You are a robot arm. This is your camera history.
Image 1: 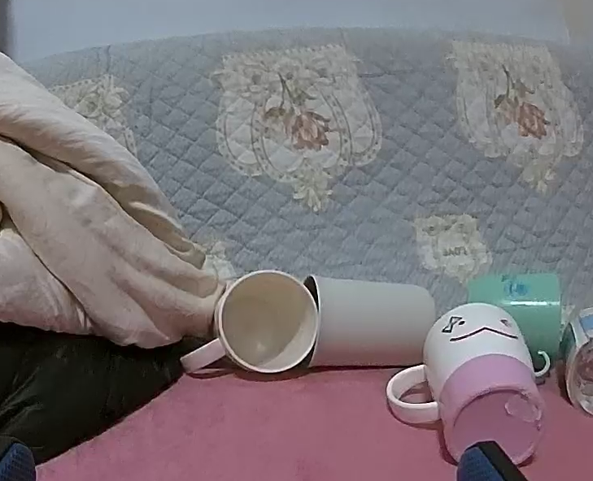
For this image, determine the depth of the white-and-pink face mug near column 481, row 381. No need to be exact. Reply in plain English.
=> Roughly 265 mm.
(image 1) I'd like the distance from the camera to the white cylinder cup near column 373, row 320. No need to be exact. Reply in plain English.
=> About 411 mm from the camera.
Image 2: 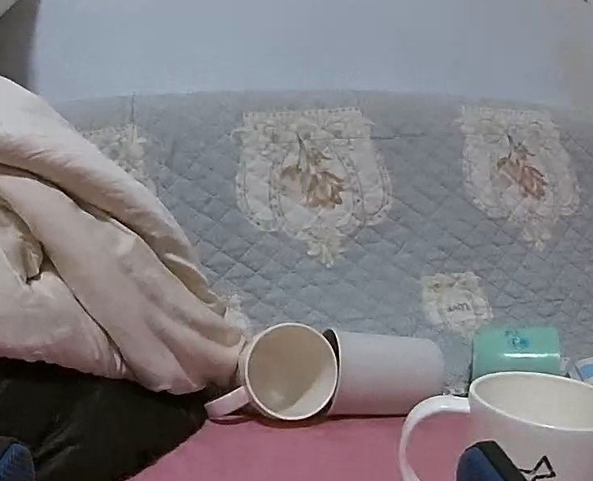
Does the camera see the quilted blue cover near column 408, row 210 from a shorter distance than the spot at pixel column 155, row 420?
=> no
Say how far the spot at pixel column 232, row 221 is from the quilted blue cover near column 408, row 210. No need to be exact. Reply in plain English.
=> About 217 mm, straight-line.
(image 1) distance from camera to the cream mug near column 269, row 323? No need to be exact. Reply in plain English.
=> Maybe 409 mm.
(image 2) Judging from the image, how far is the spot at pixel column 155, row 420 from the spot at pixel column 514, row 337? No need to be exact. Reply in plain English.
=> Roughly 343 mm.
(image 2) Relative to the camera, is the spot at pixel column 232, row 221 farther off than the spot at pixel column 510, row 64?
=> no
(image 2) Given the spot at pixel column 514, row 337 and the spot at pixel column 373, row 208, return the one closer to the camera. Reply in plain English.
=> The spot at pixel column 514, row 337 is closer to the camera.
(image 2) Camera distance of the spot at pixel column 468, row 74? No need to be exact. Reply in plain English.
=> Roughly 731 mm from the viewpoint.
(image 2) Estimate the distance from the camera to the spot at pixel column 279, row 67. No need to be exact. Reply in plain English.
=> Roughly 701 mm.
